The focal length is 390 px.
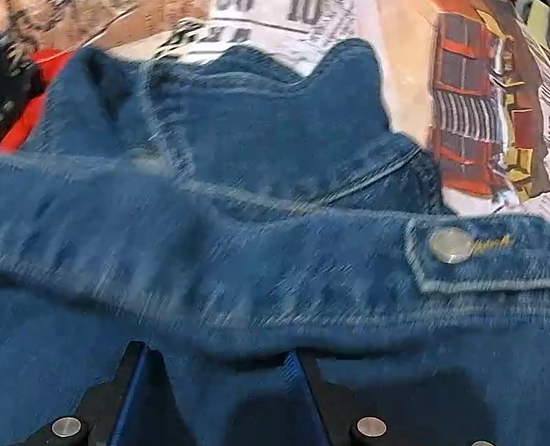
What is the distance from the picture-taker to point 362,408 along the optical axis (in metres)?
0.080

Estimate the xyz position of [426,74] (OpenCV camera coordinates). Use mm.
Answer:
(124, -120, 280)

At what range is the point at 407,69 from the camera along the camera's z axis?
0.280 m

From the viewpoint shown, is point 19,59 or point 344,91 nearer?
point 344,91

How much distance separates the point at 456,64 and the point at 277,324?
0.286 metres

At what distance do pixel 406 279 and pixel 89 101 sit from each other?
0.164m

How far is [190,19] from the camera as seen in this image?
272 mm

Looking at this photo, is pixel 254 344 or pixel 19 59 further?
pixel 19 59

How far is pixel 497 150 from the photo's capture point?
237 mm

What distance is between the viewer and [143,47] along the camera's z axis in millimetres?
281

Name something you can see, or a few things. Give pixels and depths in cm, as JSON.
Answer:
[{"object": "printed bedspread", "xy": [507, 108], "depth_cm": 26.6}]

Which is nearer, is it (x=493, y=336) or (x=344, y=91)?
(x=493, y=336)

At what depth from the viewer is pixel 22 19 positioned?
13.35 inches

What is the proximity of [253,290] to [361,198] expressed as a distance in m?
0.058

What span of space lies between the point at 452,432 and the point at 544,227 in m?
0.086

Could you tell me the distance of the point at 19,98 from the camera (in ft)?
0.857

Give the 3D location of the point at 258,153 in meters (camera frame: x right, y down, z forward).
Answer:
(-0.006, -0.029, 0.162)

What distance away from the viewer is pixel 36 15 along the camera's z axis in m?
0.342
